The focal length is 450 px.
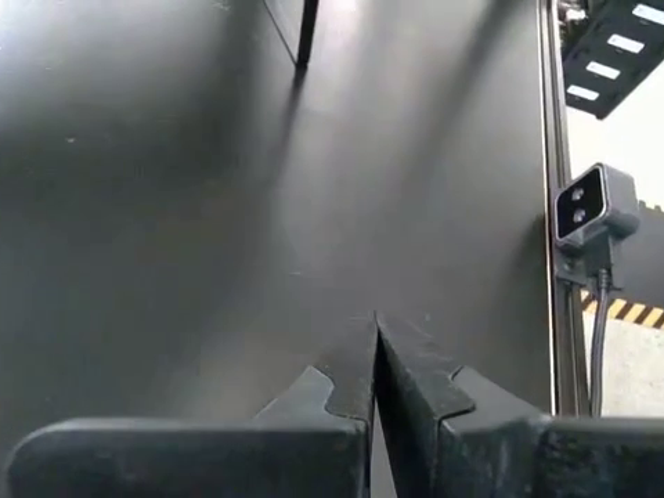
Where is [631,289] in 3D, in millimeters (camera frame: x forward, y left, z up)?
(1355, -920, -126)

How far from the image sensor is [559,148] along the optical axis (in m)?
0.367

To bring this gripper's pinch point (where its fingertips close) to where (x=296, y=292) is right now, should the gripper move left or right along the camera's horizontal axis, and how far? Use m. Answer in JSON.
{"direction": "left", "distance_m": 0.031}

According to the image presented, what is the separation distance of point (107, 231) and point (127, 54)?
0.147m

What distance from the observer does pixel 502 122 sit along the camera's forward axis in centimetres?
36.7

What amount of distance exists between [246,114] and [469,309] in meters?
0.200

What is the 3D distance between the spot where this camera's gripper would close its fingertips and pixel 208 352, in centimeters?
14.9

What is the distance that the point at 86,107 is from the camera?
292mm

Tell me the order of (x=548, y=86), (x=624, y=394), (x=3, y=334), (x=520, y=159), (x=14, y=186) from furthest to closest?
1. (x=624, y=394)
2. (x=548, y=86)
3. (x=520, y=159)
4. (x=14, y=186)
5. (x=3, y=334)

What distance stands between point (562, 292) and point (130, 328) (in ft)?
0.870

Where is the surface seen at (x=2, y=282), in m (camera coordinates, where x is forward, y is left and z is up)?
(0.229, 0.169, -0.017)

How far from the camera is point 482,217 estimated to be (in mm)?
314

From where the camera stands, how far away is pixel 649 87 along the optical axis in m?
1.958

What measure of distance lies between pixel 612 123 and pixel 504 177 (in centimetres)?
179.2

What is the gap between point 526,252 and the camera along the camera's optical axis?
0.307 metres

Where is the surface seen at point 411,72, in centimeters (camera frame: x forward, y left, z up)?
(37.4, -6.7, 14.7)

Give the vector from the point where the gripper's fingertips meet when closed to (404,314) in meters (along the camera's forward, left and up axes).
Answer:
(0.157, -0.032, -0.019)

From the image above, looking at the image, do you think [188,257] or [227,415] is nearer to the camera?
[227,415]

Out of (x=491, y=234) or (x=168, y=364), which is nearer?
(x=168, y=364)

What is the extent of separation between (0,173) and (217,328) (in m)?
0.157

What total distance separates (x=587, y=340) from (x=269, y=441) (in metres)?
0.304

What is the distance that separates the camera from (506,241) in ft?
1.012

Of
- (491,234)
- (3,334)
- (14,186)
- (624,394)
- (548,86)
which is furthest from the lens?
(624,394)

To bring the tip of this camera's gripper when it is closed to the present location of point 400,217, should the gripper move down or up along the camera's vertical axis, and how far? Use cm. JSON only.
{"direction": "up", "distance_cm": 4.1}

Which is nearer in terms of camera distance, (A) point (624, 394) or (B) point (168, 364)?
(B) point (168, 364)

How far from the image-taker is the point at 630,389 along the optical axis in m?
1.236

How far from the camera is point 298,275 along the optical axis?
0.868ft
